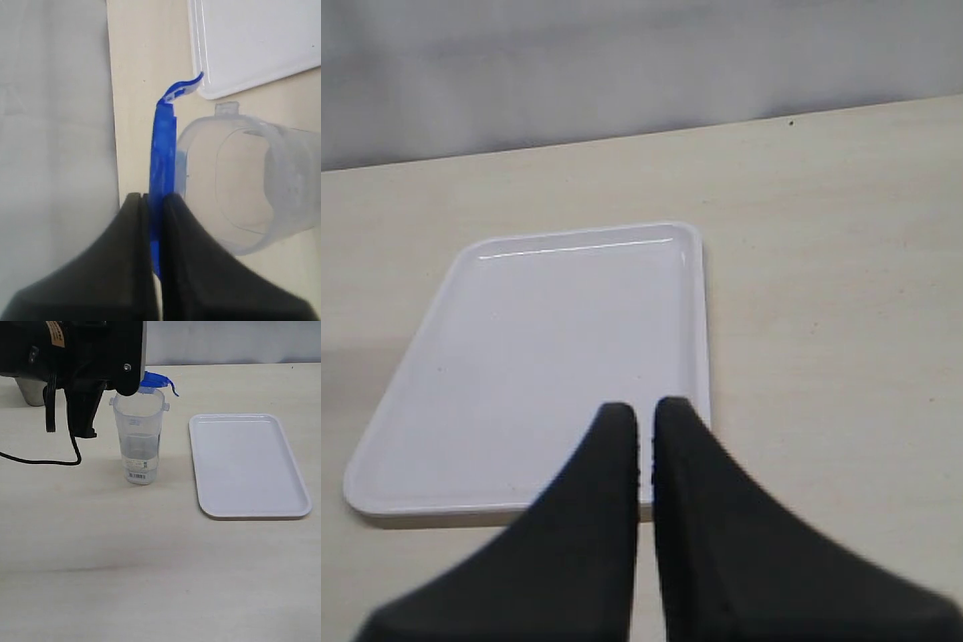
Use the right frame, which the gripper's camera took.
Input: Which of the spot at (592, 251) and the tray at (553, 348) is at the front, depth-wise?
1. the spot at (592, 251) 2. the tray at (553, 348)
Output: 2. the tray at (553, 348)
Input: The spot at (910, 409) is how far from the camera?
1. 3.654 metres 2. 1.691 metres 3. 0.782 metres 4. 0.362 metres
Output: 4. 0.362 metres
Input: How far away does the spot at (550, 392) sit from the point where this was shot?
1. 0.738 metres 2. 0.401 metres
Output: 2. 0.401 metres
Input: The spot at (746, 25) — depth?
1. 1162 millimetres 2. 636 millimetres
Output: 2. 636 millimetres
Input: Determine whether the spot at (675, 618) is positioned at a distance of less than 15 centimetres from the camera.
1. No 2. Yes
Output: 2. Yes
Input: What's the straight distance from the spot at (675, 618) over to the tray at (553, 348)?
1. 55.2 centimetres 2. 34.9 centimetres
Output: 2. 34.9 centimetres
